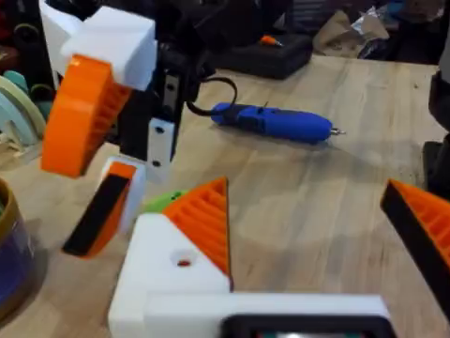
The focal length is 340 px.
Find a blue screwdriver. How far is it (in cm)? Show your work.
Location: (297, 126)
Edge pixels: (276, 137), (281, 109)
Size in pixels = sqrt((281 - 276)**2 + (137 - 109)**2) = 28 px
True size ~ 4.5 cm
Distance = focal length * true size / size in pixels = 340 * 4.5 / 28 = 54.6 cm
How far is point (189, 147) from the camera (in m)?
0.556
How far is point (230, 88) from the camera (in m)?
0.750
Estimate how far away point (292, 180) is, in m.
0.477
